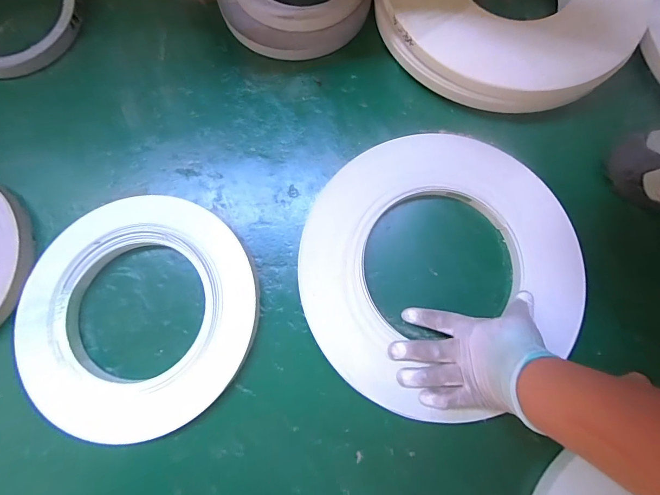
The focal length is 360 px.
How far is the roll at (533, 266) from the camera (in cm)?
46.3
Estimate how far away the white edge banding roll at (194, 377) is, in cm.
45.1
